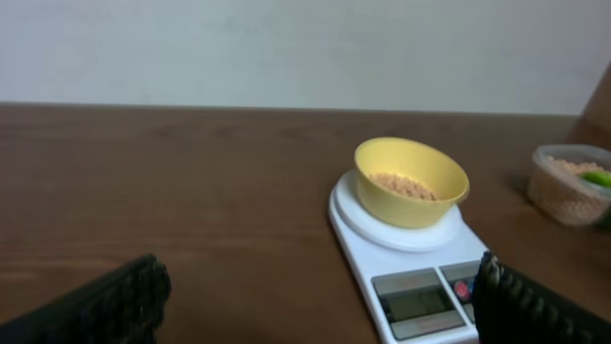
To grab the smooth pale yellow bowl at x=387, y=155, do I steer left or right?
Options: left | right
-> right
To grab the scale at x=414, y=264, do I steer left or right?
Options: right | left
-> right
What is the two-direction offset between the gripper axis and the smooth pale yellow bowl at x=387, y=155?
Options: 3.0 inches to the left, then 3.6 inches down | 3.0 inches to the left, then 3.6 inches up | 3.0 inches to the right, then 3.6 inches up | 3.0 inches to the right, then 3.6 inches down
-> 3.0 inches to the right, then 3.6 inches down
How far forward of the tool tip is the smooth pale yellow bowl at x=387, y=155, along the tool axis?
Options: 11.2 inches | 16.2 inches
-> 11.2 inches
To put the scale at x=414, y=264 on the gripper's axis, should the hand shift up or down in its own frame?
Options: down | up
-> down
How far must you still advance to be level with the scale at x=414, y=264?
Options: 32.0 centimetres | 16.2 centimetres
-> 16.2 centimetres
